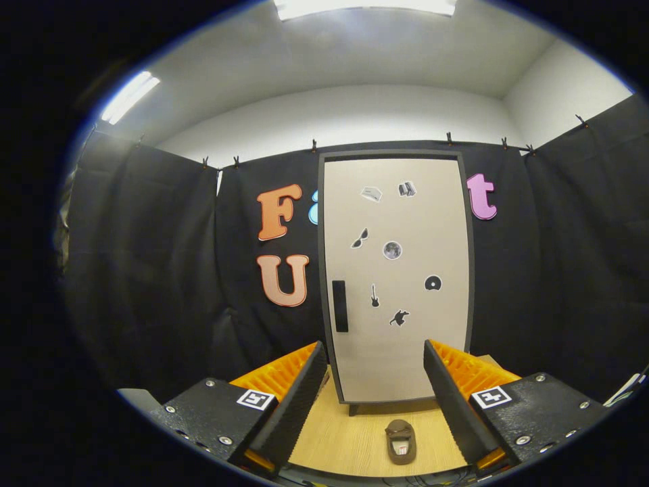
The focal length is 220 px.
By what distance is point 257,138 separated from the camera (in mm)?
1361

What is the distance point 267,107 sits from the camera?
141.9 centimetres

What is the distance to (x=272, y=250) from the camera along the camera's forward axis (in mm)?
1137

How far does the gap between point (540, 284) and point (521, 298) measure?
0.169 m

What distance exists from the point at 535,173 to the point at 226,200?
6.049 feet

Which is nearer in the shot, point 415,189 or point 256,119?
point 415,189

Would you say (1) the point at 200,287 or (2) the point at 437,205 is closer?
(2) the point at 437,205

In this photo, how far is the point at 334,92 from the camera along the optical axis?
4.243 ft

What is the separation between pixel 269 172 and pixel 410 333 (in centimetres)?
117.4

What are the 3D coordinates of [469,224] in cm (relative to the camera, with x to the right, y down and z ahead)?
(33.4, -5.6, 43.6)

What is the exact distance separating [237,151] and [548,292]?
2164 millimetres

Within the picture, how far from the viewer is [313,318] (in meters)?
1.039

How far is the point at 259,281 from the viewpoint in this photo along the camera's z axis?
114.3cm

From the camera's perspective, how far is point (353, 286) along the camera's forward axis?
0.495 metres

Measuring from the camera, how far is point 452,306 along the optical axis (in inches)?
17.12

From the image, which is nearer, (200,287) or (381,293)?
(381,293)

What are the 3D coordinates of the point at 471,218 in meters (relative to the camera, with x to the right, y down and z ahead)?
(0.340, -0.072, 0.434)
